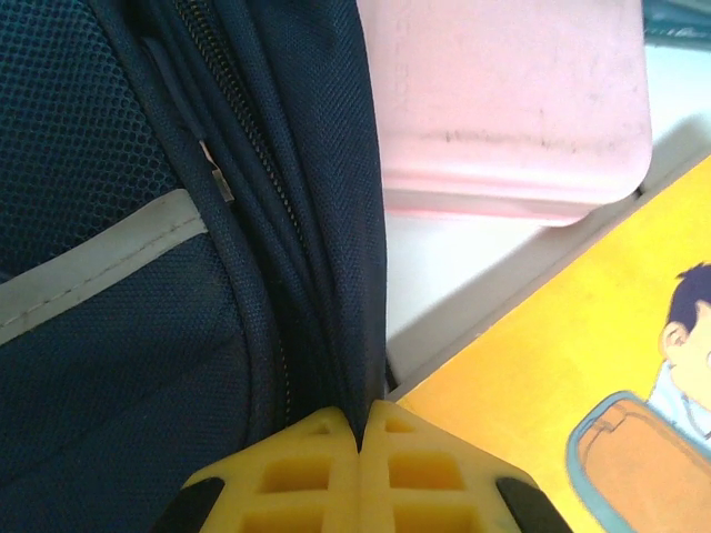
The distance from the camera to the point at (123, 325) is nine centimetres.
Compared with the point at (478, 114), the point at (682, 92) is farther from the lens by four centimetres.
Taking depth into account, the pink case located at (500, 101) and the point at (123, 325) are ten centimetres apart.
